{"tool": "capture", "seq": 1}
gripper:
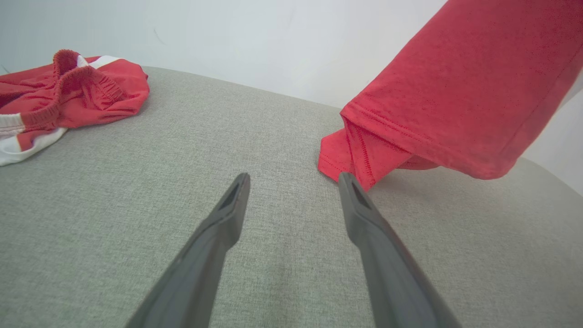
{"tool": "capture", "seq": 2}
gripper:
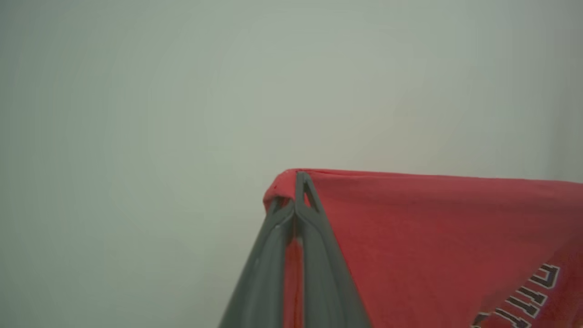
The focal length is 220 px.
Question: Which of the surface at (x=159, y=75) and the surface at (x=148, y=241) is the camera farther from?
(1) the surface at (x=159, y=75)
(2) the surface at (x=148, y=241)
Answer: 1

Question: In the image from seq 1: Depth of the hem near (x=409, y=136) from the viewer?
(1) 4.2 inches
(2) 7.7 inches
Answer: 2

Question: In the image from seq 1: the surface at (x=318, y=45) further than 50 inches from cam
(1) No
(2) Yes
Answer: 1

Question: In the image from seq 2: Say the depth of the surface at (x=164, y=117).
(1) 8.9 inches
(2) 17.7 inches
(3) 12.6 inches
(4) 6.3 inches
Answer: 3

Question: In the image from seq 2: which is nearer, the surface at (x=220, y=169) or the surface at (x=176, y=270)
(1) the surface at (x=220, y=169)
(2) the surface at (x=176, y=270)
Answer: 2

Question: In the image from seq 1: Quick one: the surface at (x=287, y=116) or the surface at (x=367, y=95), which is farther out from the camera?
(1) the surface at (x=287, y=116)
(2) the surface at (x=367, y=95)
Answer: 1

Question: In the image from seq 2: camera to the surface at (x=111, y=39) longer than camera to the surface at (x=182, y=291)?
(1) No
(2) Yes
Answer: 2

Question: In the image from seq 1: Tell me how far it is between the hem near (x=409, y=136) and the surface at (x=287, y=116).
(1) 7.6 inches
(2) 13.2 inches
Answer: 1

